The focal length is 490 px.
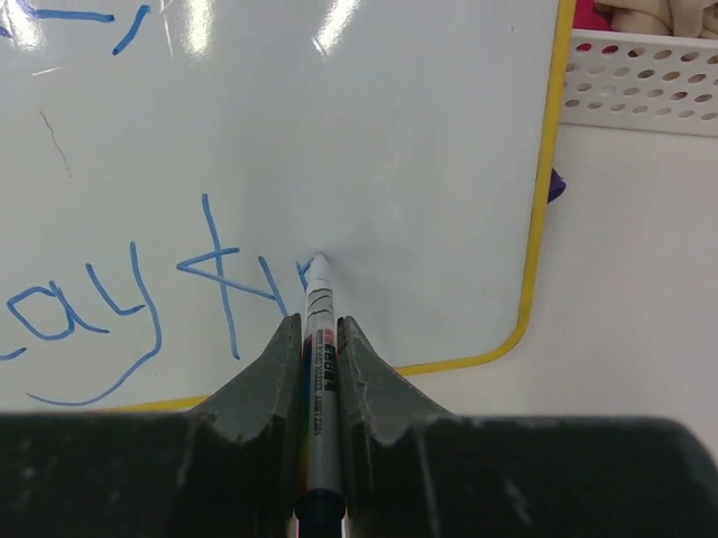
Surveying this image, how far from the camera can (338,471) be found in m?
0.087

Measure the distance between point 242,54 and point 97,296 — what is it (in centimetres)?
12.0

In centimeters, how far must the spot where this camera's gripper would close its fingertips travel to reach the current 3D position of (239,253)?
7.3

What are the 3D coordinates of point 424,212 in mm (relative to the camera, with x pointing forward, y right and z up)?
(210, 28, 24)

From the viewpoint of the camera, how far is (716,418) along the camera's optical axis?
11.00 inches

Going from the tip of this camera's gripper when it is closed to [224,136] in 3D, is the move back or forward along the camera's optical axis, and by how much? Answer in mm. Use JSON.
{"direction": "forward", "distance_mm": 30}

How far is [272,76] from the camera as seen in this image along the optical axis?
0.561 feet

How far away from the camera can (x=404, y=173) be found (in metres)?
0.199

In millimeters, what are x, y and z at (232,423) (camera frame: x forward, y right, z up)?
(70, -19, -23)

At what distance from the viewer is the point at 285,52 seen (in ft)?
0.551

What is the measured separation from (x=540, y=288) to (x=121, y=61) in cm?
25.4

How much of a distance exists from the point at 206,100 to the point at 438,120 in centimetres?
8.7

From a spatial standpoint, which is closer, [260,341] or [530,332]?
[260,341]

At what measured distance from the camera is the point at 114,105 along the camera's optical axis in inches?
6.57

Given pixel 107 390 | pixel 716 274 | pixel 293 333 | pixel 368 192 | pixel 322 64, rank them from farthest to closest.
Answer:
1. pixel 716 274
2. pixel 107 390
3. pixel 368 192
4. pixel 322 64
5. pixel 293 333

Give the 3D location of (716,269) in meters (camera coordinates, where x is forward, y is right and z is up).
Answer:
(0.316, 0.222, 0.000)

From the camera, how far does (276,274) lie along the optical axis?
21.3 cm

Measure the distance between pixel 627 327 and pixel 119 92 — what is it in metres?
0.294

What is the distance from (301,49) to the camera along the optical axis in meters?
0.169

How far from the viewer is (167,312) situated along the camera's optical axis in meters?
0.214

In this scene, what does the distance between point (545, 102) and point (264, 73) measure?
0.356 feet

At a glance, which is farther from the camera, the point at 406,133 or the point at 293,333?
the point at 406,133

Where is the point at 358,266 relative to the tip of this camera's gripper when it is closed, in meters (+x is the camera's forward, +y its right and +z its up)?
(0.069, 0.011, 0.018)

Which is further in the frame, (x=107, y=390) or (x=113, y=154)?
(x=107, y=390)

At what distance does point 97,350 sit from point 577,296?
0.270 metres

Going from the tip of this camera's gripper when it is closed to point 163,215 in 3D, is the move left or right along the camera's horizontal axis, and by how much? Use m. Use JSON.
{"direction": "left", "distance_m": 0.067}

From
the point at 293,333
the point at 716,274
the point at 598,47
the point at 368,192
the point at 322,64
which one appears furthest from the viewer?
the point at 716,274
